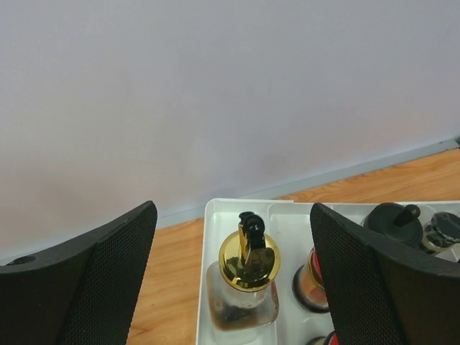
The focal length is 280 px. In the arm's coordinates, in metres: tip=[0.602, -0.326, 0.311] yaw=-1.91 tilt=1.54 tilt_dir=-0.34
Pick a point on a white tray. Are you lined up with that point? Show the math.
White tray: at (286, 218)
Spot straight below the gripper: (232, 233)
Error right in the picture ≈ 0.090 m
Error up in the picture ≈ 0.154 m
Picture right, in the arm's axes = (cos(yaw), sin(yaw)) = (cos(-1.91), sin(-1.91)) = (-0.333, -0.943)
Picture up, in the arm's axes = (-sin(yaw), cos(yaw)) = (0.943, -0.333)
Move = error right × picture right + error up × picture up = 0.090 × (-0.333, -0.943) + 0.154 × (0.943, -0.333) = (0.115, -0.136) m
New position = tip + move = (0.602, -0.326) + (0.115, -0.136) = (0.717, -0.462) m
Distance to move = √(0.115² + (-0.136)²) = 0.178 m
Lined up (within 0.02 m)? 0.178 ≥ 0.02, so no
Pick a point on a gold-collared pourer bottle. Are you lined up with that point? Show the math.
Gold-collared pourer bottle: at (243, 303)
Spot straight below the gripper: (232, 233)
Error right in the picture ≈ 0.009 m
Error up in the picture ≈ -0.026 m
Picture right, in the arm's axes = (cos(yaw), sin(yaw)) = (cos(-1.91), sin(-1.91)) = (-0.333, -0.943)
Picture up, in the arm's axes = (-sin(yaw), cos(yaw)) = (0.943, -0.333)
Move = error right × picture right + error up × picture up = 0.009 × (-0.333, -0.943) + (-0.026) × (0.943, -0.333) = (-0.028, 0.000) m
New position = tip + move = (0.602, -0.326) + (-0.028, 0.000) = (0.574, -0.326) m
Distance to move = √((-0.028)² + 0.000²) = 0.028 m
Lined up (within 0.02 m)? 0.028 ≥ 0.02, so no
